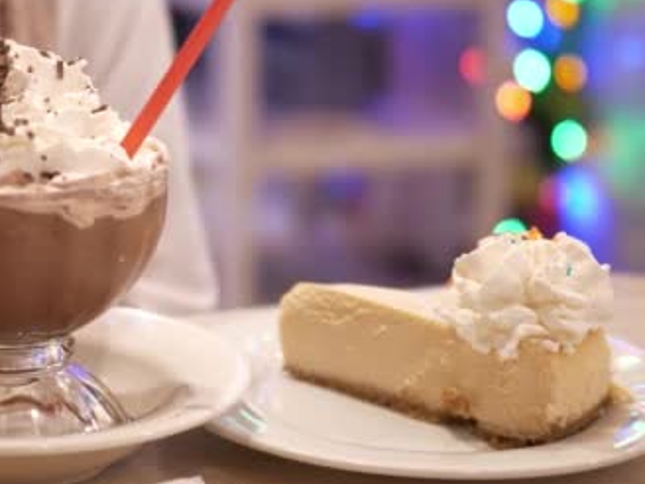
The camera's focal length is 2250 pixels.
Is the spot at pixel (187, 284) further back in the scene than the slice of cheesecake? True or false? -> true
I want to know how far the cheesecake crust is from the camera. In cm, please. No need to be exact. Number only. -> 88
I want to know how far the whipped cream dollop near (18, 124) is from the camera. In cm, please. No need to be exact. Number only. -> 82
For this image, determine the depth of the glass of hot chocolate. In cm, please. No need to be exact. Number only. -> 80
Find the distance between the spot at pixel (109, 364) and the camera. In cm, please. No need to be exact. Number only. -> 93
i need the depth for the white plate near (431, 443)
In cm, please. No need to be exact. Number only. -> 87
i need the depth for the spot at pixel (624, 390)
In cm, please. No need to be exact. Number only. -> 90
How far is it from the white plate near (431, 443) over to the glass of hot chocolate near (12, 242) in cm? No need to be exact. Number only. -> 19
